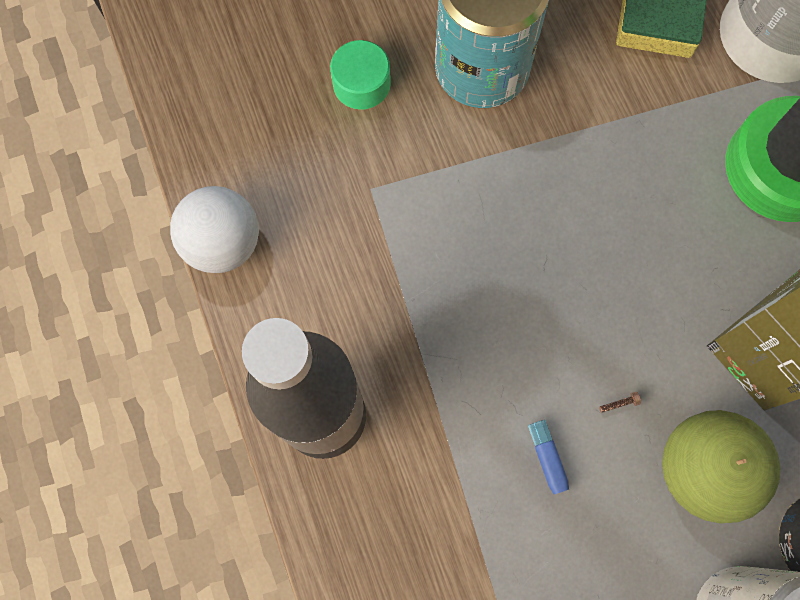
1. Distance from camera: which is greater, the ball seen at column 214, row 229 or the bottle seen at column 303, row 388?
ball
2. From the camera, how far is the plug seen at column 549, row 457 in metres? Number only.
0.59
3. what depth is the spot at pixel column 16, row 38 at
(Unit: metres) Number only.
1.42
